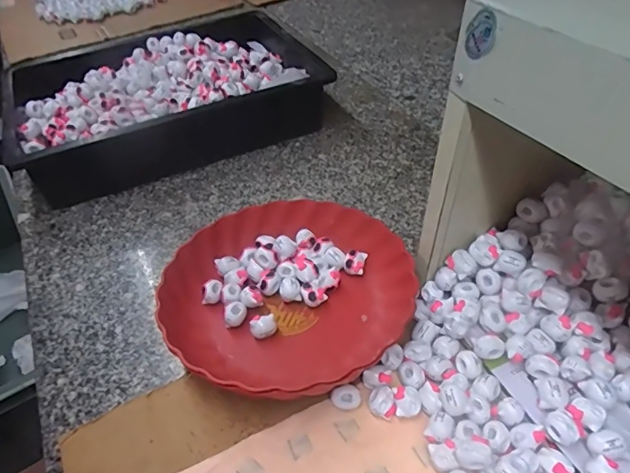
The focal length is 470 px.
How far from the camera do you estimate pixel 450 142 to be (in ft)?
1.196

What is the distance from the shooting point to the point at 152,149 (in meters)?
0.628

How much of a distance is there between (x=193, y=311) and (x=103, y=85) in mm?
446

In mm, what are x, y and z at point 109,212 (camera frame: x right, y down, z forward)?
(-274, -31, 616)

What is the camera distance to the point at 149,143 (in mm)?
618

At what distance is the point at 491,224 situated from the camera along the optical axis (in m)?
0.458

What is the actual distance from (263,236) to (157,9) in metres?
0.840

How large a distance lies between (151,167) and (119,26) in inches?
24.24

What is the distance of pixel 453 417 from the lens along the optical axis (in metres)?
0.375

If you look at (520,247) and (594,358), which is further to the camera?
(520,247)

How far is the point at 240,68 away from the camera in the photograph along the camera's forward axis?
721mm

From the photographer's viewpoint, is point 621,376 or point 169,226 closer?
point 621,376

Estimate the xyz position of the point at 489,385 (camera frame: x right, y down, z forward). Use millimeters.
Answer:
(146, 126, 395)

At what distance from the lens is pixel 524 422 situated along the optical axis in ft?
1.225

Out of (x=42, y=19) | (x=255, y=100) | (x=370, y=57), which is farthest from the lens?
(x=42, y=19)

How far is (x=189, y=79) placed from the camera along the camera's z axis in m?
0.685

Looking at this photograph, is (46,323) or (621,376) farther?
(46,323)

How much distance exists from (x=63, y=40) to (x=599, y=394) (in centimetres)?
116.6

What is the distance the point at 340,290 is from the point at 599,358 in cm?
23.5

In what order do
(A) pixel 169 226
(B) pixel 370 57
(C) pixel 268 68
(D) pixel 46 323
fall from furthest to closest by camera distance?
(B) pixel 370 57, (C) pixel 268 68, (A) pixel 169 226, (D) pixel 46 323

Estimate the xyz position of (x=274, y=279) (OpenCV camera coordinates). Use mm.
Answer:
(-42, 45, 482)

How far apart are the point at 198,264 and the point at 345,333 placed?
0.171 metres

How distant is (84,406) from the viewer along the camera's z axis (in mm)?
411
